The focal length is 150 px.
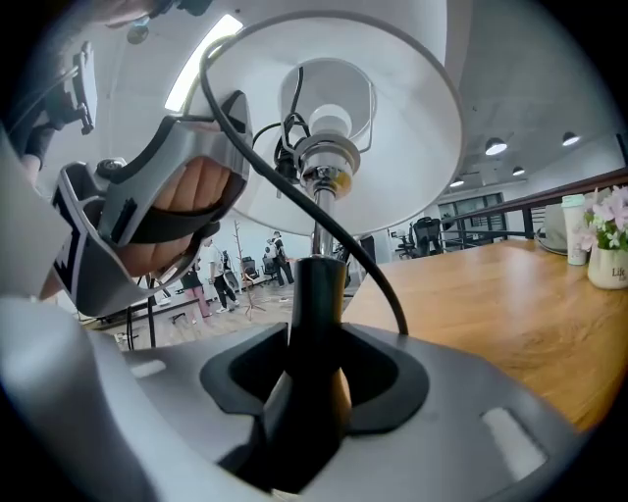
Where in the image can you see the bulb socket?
(322, 157)

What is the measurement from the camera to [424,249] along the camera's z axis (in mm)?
2246

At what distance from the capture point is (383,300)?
0.39 metres

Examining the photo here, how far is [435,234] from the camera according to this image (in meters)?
2.16

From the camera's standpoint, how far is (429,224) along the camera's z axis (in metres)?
2.18

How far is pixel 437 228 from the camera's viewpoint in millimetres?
2155
